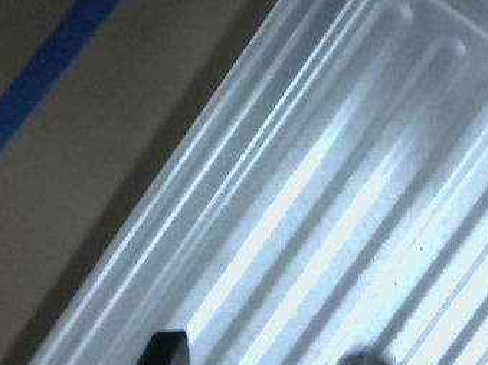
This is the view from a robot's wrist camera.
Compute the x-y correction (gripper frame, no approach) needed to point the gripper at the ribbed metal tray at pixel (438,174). Right: 1.8 centimetres and up: 3.3 centimetres
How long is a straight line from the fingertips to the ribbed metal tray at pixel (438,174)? About 5.8 centimetres
